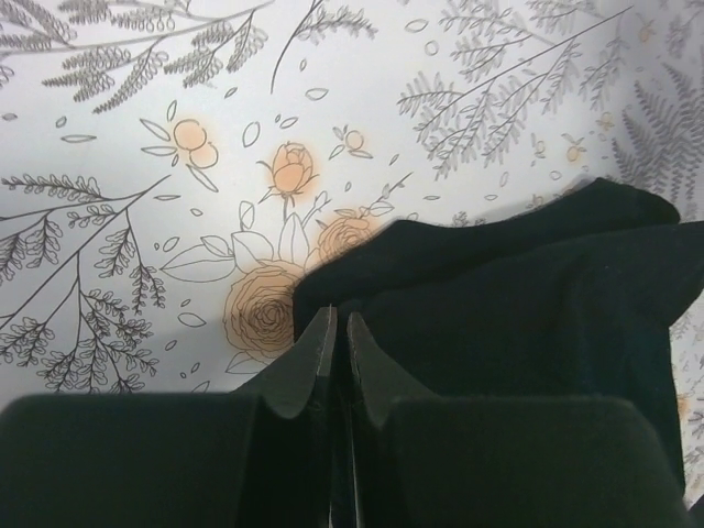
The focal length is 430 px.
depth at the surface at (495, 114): 8 inches
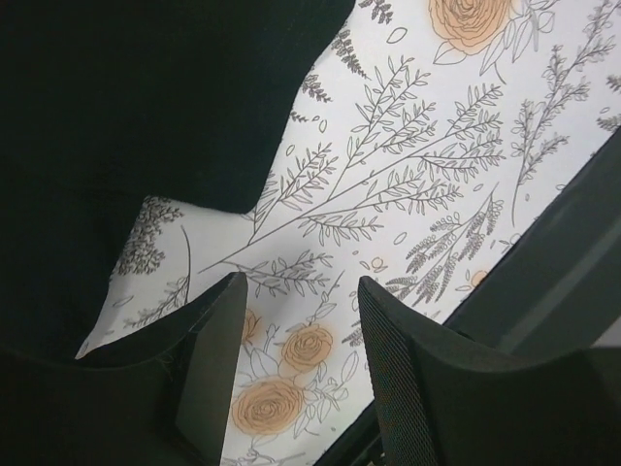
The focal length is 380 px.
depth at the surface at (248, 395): 8 inches
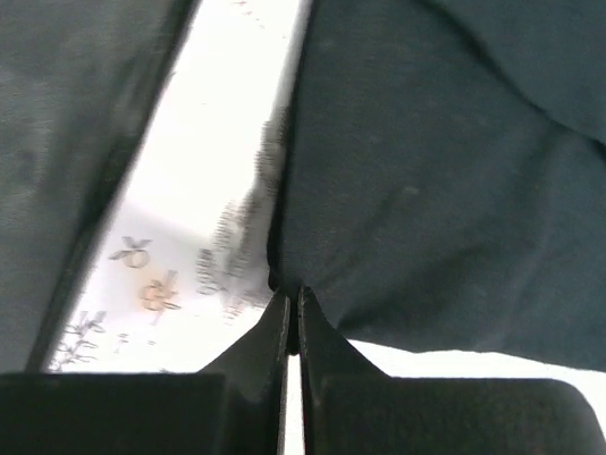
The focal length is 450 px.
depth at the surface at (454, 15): 6 inches
